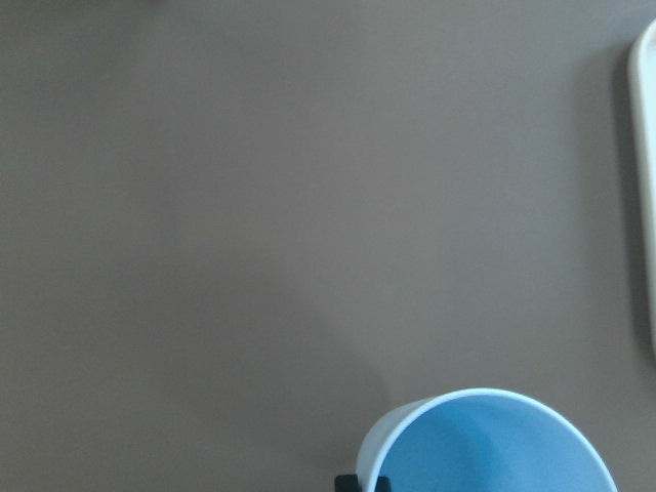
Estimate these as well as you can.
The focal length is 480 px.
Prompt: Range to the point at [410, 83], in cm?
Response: 25.4 centimetres

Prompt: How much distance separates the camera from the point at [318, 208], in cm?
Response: 24.3 centimetres

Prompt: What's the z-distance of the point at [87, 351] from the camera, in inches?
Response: 8.8 inches

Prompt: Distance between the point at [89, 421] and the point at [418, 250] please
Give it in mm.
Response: 179 millimetres

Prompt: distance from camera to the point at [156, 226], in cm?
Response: 23.2 centimetres

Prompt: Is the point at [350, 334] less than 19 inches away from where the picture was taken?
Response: Yes

